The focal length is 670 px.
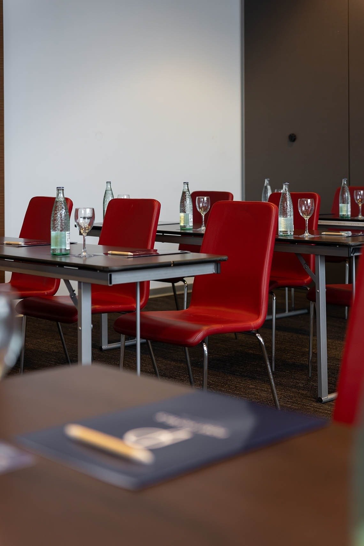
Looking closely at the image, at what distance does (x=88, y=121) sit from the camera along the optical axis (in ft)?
20.1

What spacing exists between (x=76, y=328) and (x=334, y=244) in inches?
110

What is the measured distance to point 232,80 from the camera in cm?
738

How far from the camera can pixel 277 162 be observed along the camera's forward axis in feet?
23.5

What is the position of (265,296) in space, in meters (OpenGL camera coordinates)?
(0.35, -0.10, -2.83)

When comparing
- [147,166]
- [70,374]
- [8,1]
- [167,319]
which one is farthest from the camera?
[147,166]

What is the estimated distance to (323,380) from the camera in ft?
10.7

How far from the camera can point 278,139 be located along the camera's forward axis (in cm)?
714

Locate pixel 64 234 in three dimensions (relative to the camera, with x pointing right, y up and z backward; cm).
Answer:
(-49, 16, -279)

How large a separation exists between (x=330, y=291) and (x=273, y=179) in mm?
3899

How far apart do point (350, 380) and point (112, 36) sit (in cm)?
569

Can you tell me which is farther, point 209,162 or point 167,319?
point 209,162

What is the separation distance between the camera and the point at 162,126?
6.73 m

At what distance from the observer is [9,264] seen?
283cm

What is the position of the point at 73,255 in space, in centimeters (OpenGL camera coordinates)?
(-44, 7, -274)

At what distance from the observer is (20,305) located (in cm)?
336

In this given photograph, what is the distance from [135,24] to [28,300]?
397cm

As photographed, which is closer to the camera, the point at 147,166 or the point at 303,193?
the point at 303,193

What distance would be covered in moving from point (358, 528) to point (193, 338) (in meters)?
2.27

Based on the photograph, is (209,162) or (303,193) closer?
(303,193)

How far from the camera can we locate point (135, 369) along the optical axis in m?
4.00

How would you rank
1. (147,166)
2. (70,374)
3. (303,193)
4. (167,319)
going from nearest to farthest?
(70,374), (167,319), (303,193), (147,166)

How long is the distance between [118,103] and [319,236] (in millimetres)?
3566
